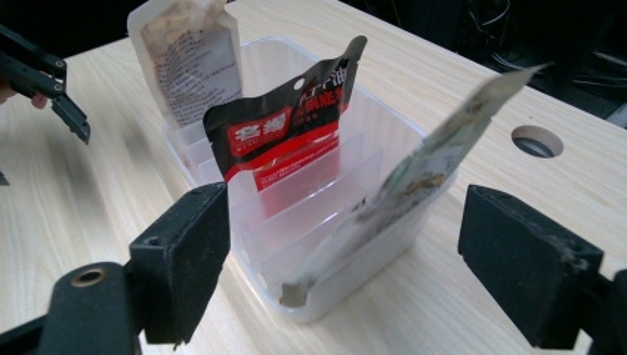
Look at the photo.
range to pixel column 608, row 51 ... 1355 millimeters
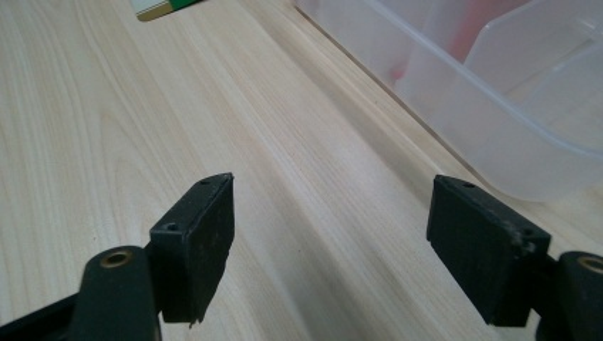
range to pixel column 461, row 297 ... 122 millimeters
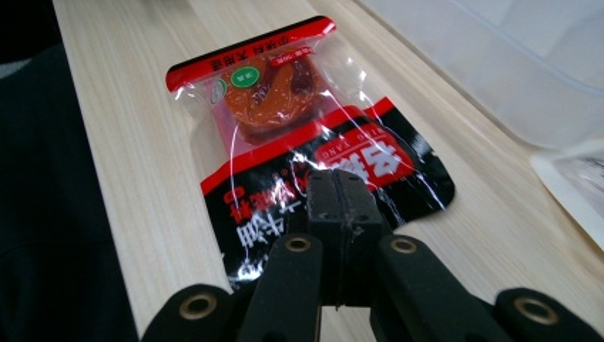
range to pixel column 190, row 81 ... 200 millimeters
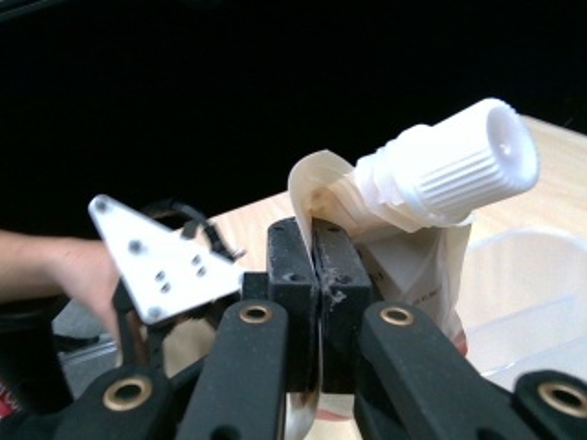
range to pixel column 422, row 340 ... 65 millimeters
